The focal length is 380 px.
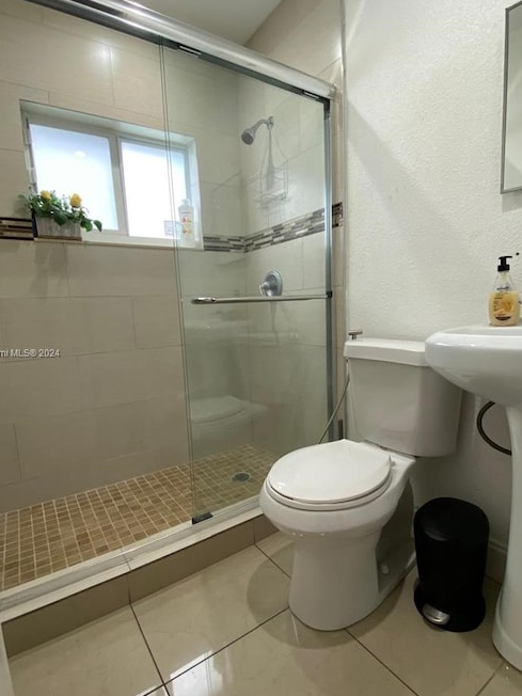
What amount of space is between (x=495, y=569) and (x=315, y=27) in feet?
7.42

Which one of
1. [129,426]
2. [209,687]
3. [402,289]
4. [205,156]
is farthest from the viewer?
[129,426]

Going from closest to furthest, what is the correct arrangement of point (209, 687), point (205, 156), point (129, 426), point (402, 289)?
point (209, 687) < point (402, 289) < point (205, 156) < point (129, 426)

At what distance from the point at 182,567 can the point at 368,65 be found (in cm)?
200

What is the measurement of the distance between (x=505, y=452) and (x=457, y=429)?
0.52ft

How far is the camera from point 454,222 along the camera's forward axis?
1.24 m

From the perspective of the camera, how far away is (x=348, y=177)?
1.59m

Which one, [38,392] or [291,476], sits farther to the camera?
[38,392]

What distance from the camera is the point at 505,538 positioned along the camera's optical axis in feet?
3.98

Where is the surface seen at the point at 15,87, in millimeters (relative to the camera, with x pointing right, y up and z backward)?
(-1081, 1149, -1678)

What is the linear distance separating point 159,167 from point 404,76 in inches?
52.9

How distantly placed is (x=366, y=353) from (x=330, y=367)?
0.50m

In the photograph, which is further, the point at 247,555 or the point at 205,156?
the point at 205,156

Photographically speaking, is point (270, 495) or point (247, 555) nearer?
point (270, 495)

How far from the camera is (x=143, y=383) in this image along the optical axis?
207 cm

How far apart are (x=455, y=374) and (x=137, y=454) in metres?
1.74

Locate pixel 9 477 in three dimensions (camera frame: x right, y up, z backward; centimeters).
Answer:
(-116, -60, -173)

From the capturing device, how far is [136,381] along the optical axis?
2.04 m

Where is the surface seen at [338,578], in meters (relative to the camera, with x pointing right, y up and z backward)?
(0.23, -0.67, -1.07)

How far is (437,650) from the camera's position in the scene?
1.01 metres

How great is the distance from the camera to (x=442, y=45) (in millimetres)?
1227

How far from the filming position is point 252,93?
1.71 m

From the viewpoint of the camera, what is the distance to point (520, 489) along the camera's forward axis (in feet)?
3.02
